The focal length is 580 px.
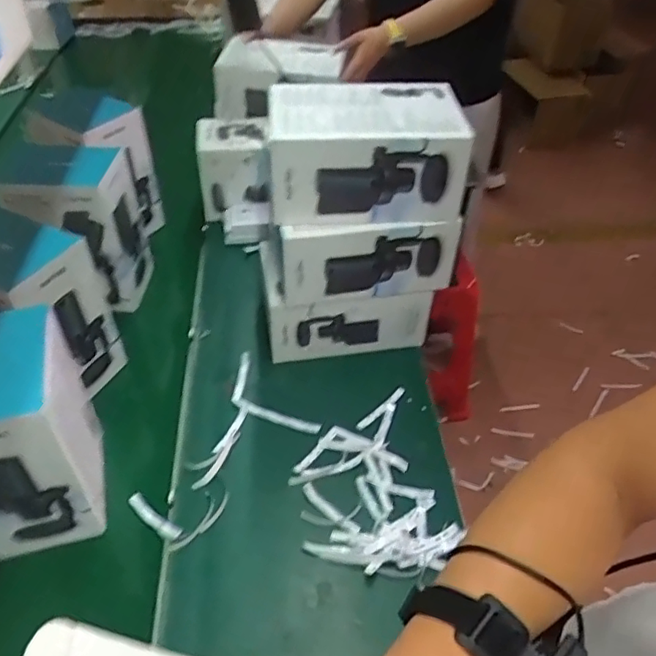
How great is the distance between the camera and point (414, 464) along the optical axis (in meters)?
0.747

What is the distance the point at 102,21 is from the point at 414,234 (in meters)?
1.538

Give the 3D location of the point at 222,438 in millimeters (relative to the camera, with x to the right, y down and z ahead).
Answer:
(-140, 146, 771)

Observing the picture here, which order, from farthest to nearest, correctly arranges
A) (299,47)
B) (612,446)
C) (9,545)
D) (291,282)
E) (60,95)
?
(60,95) > (299,47) > (291,282) > (9,545) > (612,446)

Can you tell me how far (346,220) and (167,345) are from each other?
475 mm

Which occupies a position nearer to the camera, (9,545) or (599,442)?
(599,442)

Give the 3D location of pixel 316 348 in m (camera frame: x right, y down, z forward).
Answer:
(-0.017, 0.030, 0.864)

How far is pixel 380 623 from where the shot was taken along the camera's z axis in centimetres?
60.9

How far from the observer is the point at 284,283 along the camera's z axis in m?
0.776

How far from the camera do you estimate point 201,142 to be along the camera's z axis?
39.99 inches

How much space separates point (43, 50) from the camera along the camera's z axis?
5.221 ft

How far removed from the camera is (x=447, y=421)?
1753mm

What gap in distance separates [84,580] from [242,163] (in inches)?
27.33

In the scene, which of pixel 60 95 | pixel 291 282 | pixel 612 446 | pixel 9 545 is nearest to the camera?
pixel 612 446

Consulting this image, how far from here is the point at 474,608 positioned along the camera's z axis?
1.092 feet

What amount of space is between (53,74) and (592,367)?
1837 millimetres

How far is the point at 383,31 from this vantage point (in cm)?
103.6

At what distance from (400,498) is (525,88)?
215.8 centimetres

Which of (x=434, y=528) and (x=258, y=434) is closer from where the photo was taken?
(x=434, y=528)

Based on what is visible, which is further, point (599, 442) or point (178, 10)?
point (178, 10)

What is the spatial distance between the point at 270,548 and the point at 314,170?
0.440 metres

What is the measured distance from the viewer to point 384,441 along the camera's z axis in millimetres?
764

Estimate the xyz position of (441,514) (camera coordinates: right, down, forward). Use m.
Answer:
(0.136, 0.224, 0.698)
